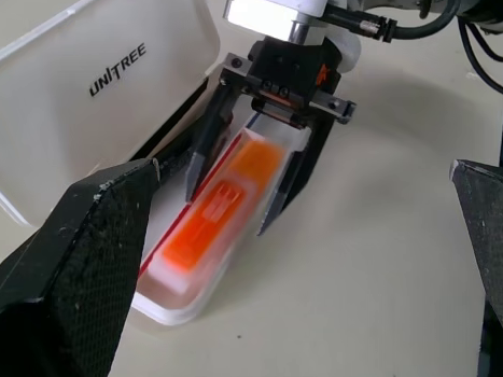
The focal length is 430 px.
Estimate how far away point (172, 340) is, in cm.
22.6
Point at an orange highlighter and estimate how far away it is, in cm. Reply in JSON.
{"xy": [206, 233], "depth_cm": 25.0}
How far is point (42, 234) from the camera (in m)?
0.065
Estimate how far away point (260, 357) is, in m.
0.230
